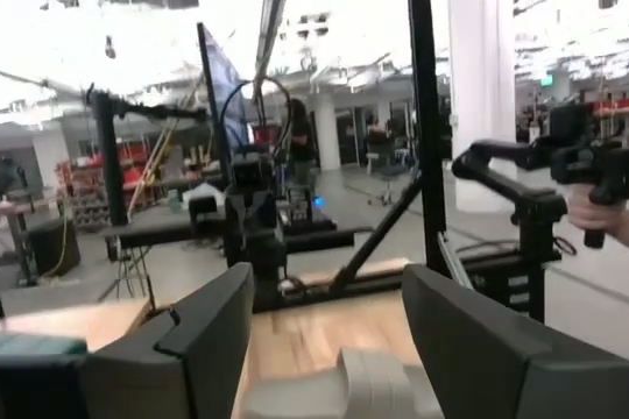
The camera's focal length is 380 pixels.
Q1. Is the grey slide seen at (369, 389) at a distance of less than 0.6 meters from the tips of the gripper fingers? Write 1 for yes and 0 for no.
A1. 1

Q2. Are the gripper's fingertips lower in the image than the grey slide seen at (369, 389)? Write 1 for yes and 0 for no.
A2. 0

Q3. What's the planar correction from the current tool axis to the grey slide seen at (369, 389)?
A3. 0.071 meters to the right and 0.266 meters down

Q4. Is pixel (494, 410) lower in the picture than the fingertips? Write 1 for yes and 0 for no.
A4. 1

